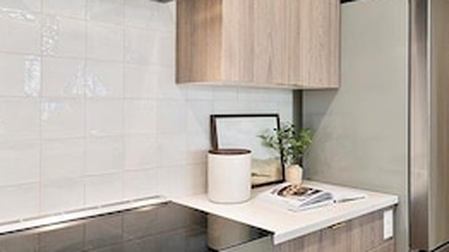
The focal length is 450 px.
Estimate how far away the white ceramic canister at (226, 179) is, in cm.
178.9
